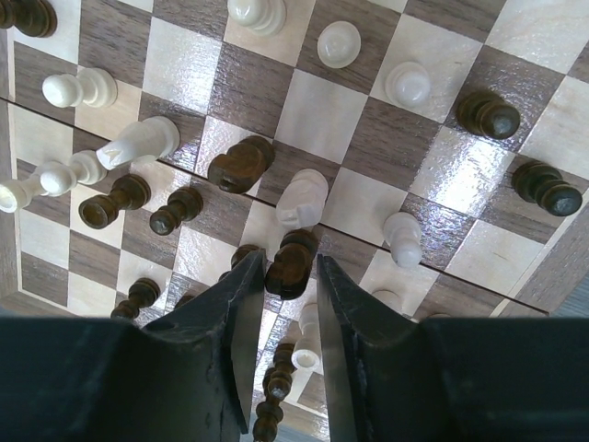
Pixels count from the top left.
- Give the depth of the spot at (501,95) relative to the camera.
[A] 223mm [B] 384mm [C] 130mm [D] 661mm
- C
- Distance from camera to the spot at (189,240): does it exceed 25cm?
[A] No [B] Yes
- A
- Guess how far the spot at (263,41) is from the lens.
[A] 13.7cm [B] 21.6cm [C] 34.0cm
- A
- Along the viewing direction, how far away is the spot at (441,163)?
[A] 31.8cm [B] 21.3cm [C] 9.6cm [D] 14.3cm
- D
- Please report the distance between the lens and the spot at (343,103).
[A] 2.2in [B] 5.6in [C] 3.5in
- B
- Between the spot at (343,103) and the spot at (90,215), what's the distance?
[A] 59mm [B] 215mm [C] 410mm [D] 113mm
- D
